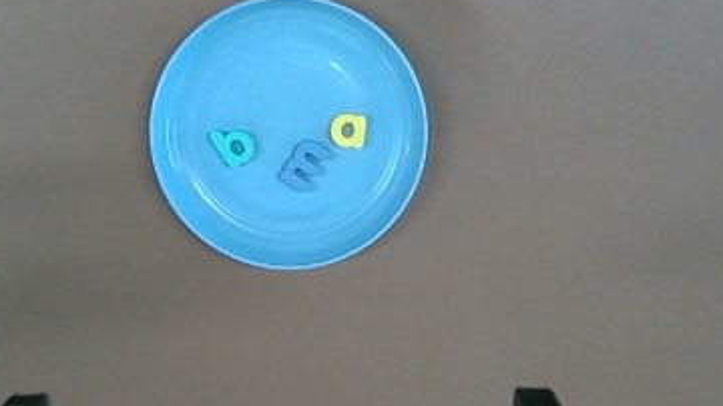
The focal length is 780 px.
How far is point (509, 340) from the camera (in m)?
0.60
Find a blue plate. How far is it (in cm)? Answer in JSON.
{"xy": [286, 107], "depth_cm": 57.3}
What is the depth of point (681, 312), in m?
0.60
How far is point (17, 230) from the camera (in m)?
0.58
